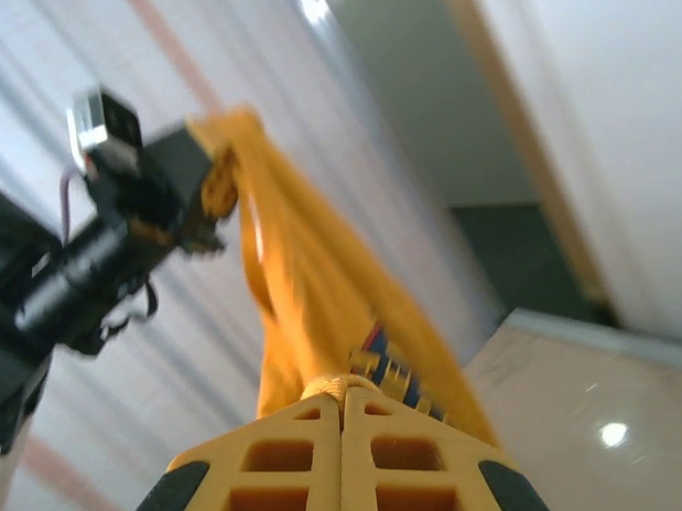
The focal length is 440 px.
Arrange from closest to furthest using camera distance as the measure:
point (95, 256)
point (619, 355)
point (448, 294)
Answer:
1. point (95, 256)
2. point (619, 355)
3. point (448, 294)

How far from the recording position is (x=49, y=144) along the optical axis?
0.603 meters

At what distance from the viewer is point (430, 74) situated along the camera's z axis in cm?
279.4

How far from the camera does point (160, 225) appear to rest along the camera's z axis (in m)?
0.282

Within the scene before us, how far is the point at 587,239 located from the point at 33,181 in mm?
865

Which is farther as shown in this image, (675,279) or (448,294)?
(448,294)

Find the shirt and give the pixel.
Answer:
(323, 303)

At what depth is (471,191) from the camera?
3.258 m

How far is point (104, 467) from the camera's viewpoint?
66.2cm

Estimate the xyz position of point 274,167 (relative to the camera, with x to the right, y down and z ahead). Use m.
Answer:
(-0.044, -0.058, 0.289)

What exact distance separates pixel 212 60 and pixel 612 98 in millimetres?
585

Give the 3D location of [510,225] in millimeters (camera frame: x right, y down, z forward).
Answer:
(1110, -198, 2833)

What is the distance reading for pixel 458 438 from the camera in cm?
7.0

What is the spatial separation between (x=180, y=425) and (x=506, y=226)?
2575mm

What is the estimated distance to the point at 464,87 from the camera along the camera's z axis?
264.4cm

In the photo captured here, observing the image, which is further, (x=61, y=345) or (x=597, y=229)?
(x=597, y=229)

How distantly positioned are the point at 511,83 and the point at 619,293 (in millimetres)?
422

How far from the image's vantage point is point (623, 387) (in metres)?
0.656
